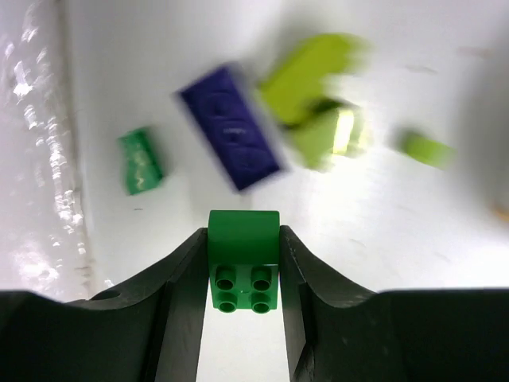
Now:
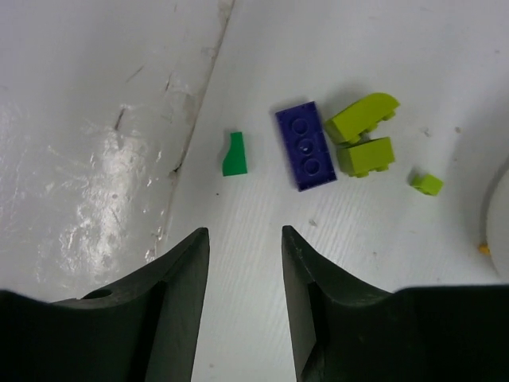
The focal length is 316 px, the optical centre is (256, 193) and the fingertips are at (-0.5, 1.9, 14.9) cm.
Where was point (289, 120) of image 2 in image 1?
[202, 100]
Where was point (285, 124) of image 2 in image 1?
[197, 107]
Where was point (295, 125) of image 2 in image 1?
[212, 105]
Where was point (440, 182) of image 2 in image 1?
[440, 145]
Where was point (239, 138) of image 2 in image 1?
[139, 139]
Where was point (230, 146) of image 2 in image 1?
[127, 153]
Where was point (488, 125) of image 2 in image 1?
out of view
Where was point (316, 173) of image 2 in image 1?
[256, 165]
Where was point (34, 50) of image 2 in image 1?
out of view
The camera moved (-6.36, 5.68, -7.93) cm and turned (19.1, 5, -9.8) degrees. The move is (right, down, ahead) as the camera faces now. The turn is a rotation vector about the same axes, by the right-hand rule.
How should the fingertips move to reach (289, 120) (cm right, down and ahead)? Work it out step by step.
In image 1: (202, 100)
Lens distortion: small
With the camera's turn undone = (202, 100) rotated by (-19.1, -5, 9.8) degrees = (184, 197)
Shift in x = 184 - 289 = -105 px
Pixels from centre = 184 - 256 = -72 px
Depth = (focal length * move right - pixels from centre * move ahead) / shift = (316 * (-6.36) - (-72) * (-7.93)) / (-105) = (-2009.76 - 570.96) / (-105) = -2580.72 / (-105) = 24.6 cm
Right of the camera = (x - centre x) * depth / focal length = (289 - 256) * 24.6 / 316 = 2.6 cm
Down from the camera = (y - centre y) * depth / focal length = (120 - 193) * 24.6 / 316 = -5.7 cm
Offset = (right, down, depth) - fingertips = (2.6, -5.7, 24.6) - (-0.5, 1.9, 14.9) = (3.1, -7.6, 9.7) cm
If I closed now, would that point be between the fingertips? no
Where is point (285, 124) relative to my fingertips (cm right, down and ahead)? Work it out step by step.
In image 1: (197, 107)
Lens distortion: small
With the camera's turn undone = (197, 107) rotated by (-19.1, -5, 9.8) degrees = (177, 203)
Shift in x = 177 - 285 = -108 px
Pixels from centre = 177 - 256 = -79 px
Depth = (focal length * move right - pixels from centre * move ahead) / shift = (316 * (-6.36) - (-79) * (-7.93)) / (-108) = (-2009.76 - 626.47) / (-108) = -2636.23 / (-108) = 24.4 cm
Right of the camera = (x - centre x) * depth / focal length = (285 - 256) * 24.4 / 316 = 2.2 cm
Down from the camera = (y - centre y) * depth / focal length = (124 - 193) * 24.4 / 316 = -5.3 cm
Offset = (right, down, depth) - fingertips = (2.2, -5.3, 24.4) - (-0.5, 1.9, 14.9) = (2.7, -7.2, 9.5) cm
If I closed now, would that point be between the fingertips? no
